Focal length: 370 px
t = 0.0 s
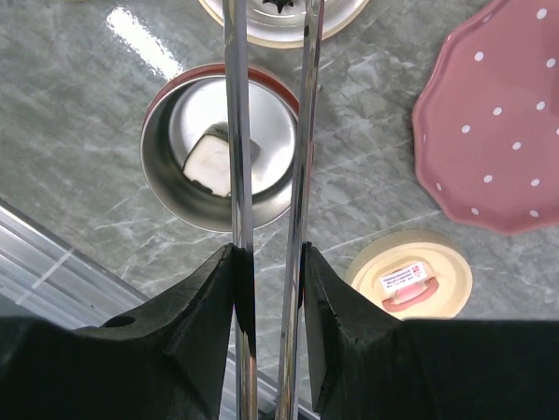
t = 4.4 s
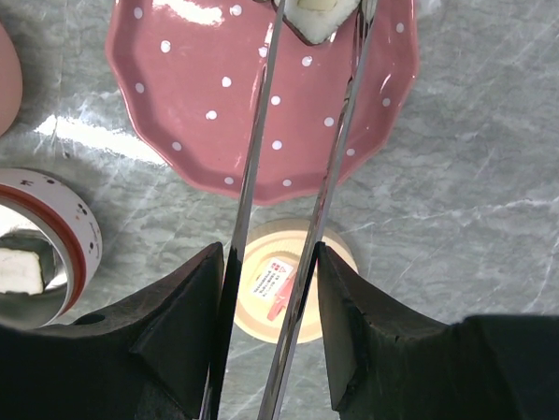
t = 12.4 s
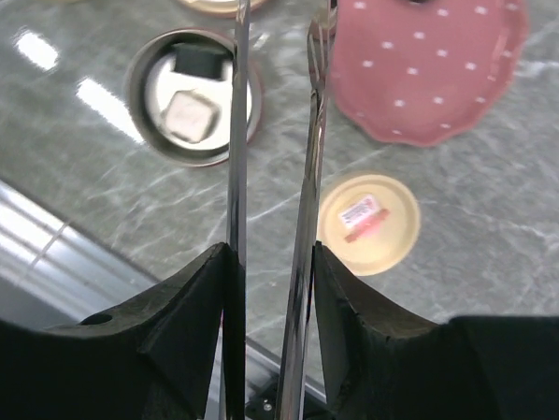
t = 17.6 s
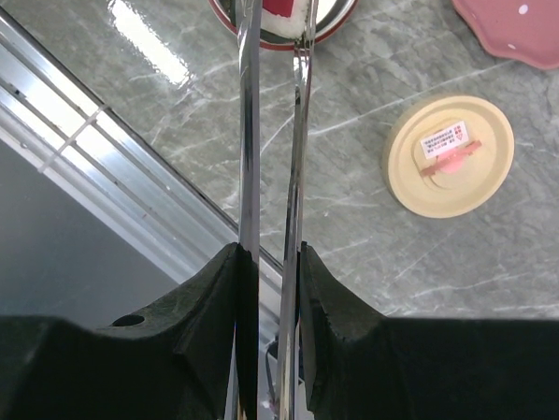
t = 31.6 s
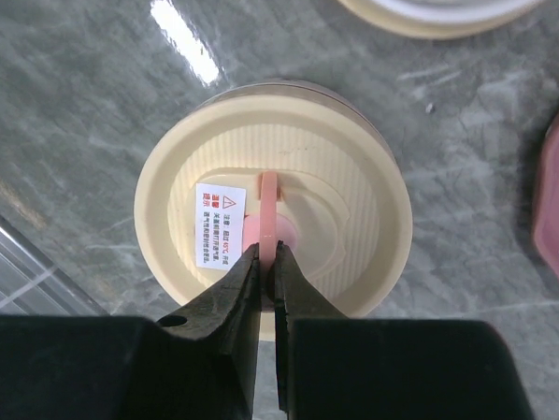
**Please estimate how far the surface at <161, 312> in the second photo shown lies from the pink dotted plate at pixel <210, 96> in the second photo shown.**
Straight line: 20.0 centimeters.

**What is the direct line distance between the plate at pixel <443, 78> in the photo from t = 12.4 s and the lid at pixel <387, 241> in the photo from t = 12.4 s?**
Estimated: 17.8 centimeters.

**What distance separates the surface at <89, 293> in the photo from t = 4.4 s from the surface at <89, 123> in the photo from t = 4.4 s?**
It's about 15.0 centimeters.

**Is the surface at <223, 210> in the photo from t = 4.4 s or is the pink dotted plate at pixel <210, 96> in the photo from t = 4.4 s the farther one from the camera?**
the surface at <223, 210> in the photo from t = 4.4 s

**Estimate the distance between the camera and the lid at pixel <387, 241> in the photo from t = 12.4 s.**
The depth is 40.7 centimeters.

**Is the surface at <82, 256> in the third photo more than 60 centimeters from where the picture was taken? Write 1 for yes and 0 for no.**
0

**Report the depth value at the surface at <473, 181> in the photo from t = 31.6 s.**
Estimated at 20.2 centimeters.

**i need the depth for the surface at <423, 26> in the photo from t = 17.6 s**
Approximately 30.3 centimeters.

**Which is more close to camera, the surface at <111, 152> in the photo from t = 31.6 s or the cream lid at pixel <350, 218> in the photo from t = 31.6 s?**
Pretty sure it's the cream lid at pixel <350, 218> in the photo from t = 31.6 s.

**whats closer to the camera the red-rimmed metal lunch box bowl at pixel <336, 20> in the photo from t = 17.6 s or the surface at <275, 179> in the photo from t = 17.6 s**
Should be the red-rimmed metal lunch box bowl at pixel <336, 20> in the photo from t = 17.6 s.

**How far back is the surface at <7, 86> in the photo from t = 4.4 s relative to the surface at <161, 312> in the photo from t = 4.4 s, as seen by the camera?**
Around 14.6 centimeters, I think.

